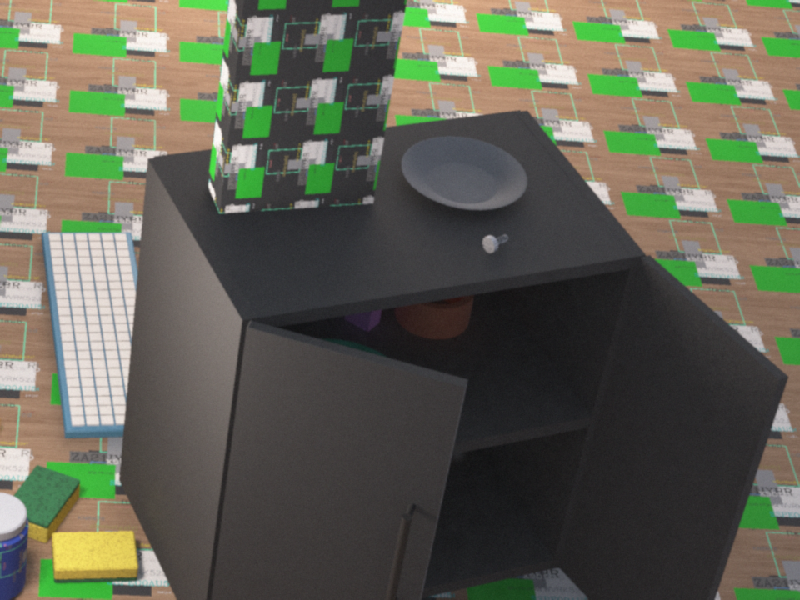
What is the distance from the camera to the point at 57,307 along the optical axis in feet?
9.868

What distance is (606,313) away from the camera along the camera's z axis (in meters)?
2.533

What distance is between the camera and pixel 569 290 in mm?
2606

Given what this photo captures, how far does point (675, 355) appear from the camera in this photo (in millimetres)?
2454

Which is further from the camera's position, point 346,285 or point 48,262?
point 48,262

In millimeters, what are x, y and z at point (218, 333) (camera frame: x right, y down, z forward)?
(-196, 36, 2338)

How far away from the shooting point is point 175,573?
261.2 centimetres

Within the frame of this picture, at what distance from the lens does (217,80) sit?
3.555 m

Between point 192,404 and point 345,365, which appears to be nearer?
point 345,365

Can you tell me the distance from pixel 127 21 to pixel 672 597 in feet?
5.158

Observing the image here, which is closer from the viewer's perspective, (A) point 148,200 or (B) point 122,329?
(A) point 148,200

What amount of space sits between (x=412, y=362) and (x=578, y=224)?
28.9cm

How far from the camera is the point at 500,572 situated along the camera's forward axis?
2.720 m

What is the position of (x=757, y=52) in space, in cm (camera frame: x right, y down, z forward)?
(64.2, -44.3, 388.6)

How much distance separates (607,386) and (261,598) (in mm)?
480

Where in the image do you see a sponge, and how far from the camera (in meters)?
(47, 500), 2.680 meters

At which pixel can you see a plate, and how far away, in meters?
(464,172), 2.536 meters

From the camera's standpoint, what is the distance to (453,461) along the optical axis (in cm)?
281.9

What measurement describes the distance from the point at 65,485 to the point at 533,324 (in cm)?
61.8
